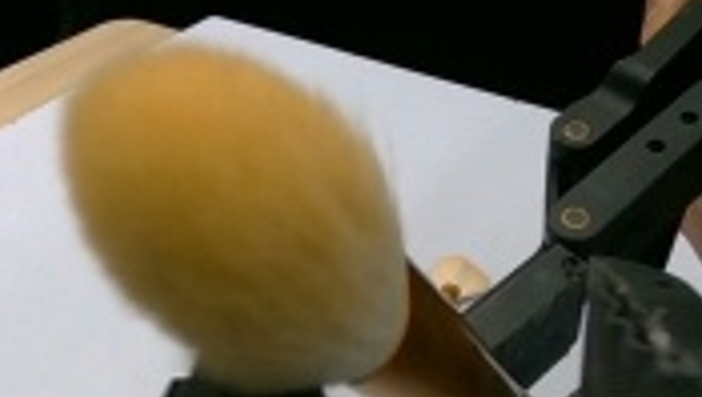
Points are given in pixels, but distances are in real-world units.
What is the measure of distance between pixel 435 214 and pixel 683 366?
0.390m

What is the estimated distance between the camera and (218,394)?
0.244 ft

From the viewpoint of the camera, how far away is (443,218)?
1.506ft

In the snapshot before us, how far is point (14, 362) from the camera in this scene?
0.367 meters

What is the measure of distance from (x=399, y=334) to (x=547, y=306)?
60 millimetres

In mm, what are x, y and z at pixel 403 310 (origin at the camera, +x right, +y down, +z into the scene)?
(5, 11, 84)

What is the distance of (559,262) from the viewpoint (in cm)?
14.6

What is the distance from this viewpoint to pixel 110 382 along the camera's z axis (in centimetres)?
35.8

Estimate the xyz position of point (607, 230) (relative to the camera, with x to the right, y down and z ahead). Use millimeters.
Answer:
(45, 6, 153)

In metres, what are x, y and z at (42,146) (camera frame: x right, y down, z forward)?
(-0.179, -0.029, 0.515)

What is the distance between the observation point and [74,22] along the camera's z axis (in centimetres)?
150.8

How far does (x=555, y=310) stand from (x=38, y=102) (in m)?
0.527

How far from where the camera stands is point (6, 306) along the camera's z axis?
0.397 meters

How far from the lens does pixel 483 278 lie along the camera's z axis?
41.4 cm

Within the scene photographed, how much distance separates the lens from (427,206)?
46.9 centimetres

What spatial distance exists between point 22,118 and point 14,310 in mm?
184

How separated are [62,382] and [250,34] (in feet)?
1.159
